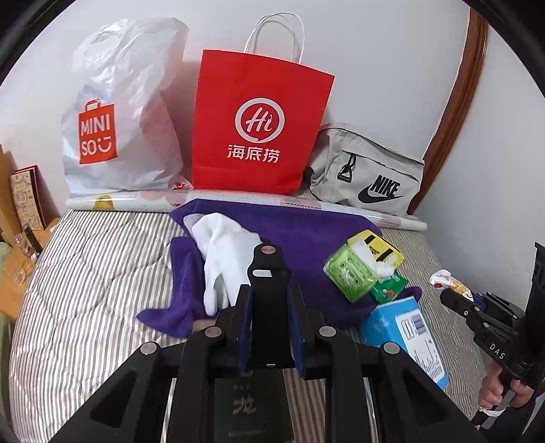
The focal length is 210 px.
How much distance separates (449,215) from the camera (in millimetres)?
529

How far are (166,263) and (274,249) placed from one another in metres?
0.200

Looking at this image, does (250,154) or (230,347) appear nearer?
(230,347)

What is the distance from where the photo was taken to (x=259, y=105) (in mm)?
321

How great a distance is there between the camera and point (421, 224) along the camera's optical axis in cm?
51.4

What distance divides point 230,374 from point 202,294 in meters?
0.173

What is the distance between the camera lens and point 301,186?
50.4 centimetres

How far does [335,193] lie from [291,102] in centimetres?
21.4

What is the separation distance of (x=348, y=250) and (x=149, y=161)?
0.349 m

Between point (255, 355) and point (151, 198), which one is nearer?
point (255, 355)

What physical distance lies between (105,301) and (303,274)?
289mm

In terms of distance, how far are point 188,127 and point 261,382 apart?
1.374 ft

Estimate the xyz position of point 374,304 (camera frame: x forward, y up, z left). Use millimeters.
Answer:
(274, -121, -154)

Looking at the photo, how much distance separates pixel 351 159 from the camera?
1.393 ft

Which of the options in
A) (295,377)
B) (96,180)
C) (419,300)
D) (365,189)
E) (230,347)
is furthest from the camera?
(365,189)

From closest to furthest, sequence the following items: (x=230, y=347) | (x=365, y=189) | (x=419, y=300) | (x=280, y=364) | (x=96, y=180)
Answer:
(x=230, y=347), (x=280, y=364), (x=96, y=180), (x=419, y=300), (x=365, y=189)

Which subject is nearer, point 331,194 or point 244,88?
point 244,88

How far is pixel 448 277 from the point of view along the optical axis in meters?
0.165

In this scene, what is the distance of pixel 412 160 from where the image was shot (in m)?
0.461

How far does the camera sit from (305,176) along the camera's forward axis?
1.603 feet

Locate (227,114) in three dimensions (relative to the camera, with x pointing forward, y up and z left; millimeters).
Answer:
(324, 182, 76)

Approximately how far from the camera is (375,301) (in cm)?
28.0

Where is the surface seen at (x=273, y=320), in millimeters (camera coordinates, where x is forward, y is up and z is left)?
(109, -54, -1)
